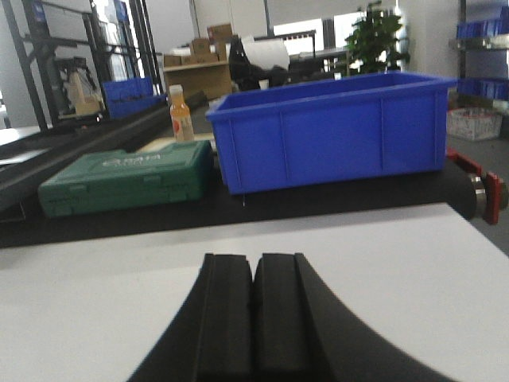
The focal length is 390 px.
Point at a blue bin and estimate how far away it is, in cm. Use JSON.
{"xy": [370, 125], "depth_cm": 75.0}
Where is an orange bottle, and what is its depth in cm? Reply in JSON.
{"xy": [179, 111], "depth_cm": 123.3}
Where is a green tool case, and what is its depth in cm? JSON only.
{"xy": [106, 181], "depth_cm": 80.2}
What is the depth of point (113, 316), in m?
0.536
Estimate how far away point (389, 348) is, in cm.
7.8
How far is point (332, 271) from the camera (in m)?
0.564
